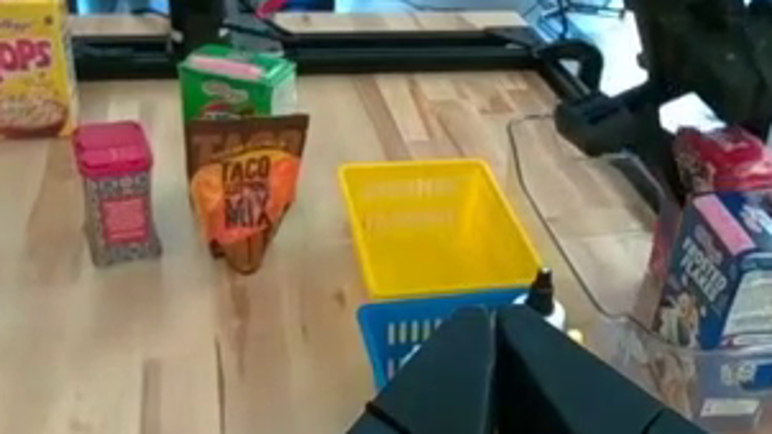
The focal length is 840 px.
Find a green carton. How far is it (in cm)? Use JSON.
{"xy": [239, 82], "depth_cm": 57.5}
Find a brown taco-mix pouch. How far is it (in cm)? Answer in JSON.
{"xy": [244, 151], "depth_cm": 54.6}
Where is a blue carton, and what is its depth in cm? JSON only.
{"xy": [737, 266], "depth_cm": 42.1}
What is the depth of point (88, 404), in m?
0.472
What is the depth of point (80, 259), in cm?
58.2
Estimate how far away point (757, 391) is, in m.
0.449
